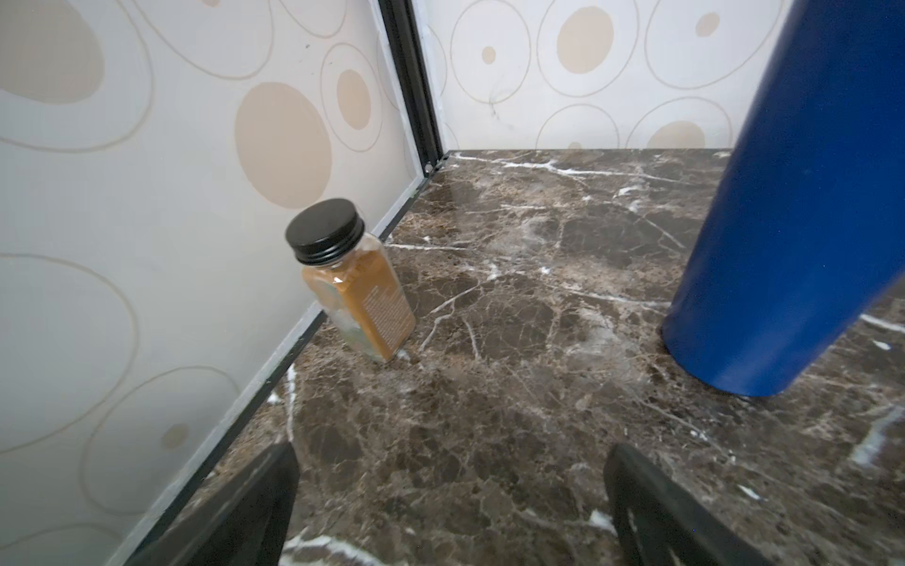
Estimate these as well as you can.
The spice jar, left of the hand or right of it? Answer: Left
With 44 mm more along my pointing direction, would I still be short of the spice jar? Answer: Yes
